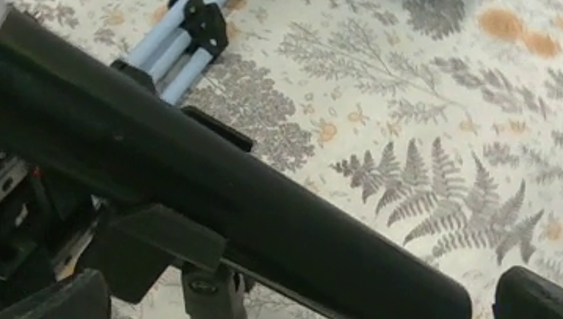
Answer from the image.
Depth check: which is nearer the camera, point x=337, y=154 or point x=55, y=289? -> point x=55, y=289
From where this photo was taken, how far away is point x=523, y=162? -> 51.6 centimeters
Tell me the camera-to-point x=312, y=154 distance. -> 51.7 centimeters
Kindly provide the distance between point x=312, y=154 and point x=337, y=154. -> 1.9 centimeters
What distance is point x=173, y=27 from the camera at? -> 52.6 centimeters
